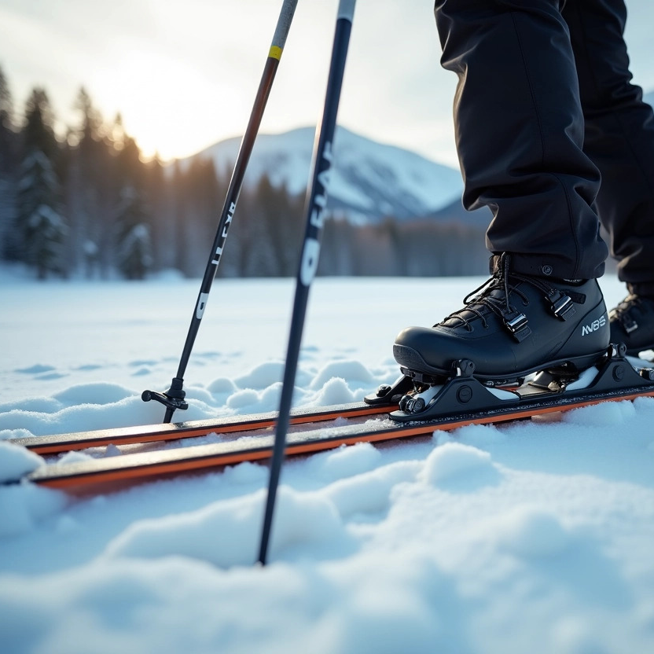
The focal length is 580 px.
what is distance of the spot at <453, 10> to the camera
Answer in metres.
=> 0.798 m.
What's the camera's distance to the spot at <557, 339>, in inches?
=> 32.6 in.
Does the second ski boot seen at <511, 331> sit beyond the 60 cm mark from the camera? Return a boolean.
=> True
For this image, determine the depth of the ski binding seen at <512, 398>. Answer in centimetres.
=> 78.0 cm.
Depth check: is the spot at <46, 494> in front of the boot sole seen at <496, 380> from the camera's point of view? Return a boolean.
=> True
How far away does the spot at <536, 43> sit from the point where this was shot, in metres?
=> 0.764 m.
